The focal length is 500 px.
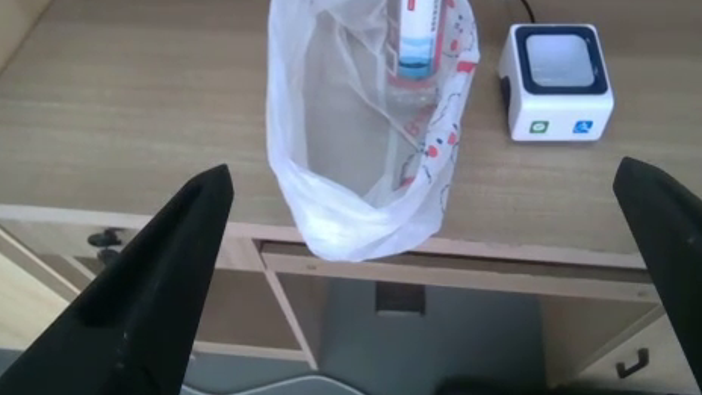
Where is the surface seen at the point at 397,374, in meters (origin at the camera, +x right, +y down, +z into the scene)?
(0.099, 0.380, 1.075)

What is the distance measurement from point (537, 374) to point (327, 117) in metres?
0.822

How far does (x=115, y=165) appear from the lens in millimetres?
520

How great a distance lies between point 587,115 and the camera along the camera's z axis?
48.6 cm

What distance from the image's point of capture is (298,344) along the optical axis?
100.1 centimetres

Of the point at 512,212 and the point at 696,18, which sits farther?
the point at 696,18

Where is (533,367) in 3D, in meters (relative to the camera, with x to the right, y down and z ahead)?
(0.395, 0.368, 1.073)

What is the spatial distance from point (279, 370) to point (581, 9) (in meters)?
0.888

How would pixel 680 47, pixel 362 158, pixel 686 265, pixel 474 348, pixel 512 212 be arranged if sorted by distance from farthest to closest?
pixel 474 348, pixel 680 47, pixel 362 158, pixel 512 212, pixel 686 265

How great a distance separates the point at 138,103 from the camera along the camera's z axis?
56.6 cm

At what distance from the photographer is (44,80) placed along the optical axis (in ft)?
1.941

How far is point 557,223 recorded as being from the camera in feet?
1.531

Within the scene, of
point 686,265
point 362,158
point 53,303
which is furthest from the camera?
point 53,303

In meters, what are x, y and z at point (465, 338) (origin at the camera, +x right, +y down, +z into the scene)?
(0.255, 0.315, 1.114)

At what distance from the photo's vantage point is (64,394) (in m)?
0.073

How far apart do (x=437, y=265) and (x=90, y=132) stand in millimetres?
396

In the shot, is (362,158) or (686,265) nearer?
(686,265)

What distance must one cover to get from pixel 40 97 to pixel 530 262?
0.570 meters

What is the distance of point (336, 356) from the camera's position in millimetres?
1103

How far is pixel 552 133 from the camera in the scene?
506 mm

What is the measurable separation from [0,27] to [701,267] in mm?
723

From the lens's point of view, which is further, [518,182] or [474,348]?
[474,348]

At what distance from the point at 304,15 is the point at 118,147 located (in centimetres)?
23.9
